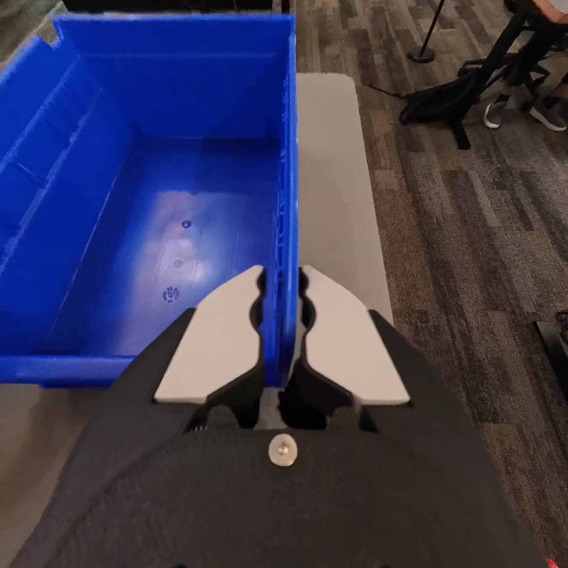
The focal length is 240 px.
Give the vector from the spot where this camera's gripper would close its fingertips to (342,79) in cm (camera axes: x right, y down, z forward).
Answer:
(8.6, -29.0, 20.3)

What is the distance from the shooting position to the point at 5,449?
0.543 feet

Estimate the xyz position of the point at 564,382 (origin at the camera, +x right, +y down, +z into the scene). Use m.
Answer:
(1.233, 0.433, 1.049)

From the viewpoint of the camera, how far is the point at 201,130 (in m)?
0.289

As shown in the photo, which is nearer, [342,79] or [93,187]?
[93,187]

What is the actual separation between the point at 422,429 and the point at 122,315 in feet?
0.745

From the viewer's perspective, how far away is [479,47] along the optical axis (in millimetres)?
2275

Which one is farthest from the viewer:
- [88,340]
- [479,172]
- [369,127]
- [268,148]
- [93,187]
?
[369,127]

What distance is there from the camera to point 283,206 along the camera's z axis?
14.6 cm

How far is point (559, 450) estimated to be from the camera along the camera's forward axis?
3.188 feet

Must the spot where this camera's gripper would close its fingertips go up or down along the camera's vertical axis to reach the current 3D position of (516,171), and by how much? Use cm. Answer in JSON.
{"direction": "up", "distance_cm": 75.4}

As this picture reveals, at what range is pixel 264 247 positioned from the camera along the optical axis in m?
0.231

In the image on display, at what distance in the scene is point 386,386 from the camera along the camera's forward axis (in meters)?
0.066

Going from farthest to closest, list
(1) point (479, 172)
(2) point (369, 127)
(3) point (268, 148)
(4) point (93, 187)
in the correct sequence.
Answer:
(2) point (369, 127) → (1) point (479, 172) → (3) point (268, 148) → (4) point (93, 187)

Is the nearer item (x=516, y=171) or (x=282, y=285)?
(x=282, y=285)

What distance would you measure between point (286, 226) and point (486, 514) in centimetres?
11.6

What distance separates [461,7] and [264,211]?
13.978 ft

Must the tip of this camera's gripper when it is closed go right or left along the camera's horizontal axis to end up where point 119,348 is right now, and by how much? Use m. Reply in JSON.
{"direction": "left", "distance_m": 0.133}

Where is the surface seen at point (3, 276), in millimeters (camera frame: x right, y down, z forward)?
(-197, -5, 168)

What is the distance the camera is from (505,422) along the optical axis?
1.014 m

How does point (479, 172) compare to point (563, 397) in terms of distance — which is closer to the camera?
point (563, 397)

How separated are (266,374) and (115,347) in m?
0.144

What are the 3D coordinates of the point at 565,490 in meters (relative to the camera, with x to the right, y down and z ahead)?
(1.086, 0.797, 0.920)

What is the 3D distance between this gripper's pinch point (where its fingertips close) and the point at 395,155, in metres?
1.957

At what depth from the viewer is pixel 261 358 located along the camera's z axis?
7.4 cm

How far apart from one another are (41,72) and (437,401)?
0.338 m

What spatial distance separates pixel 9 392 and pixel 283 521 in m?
0.254
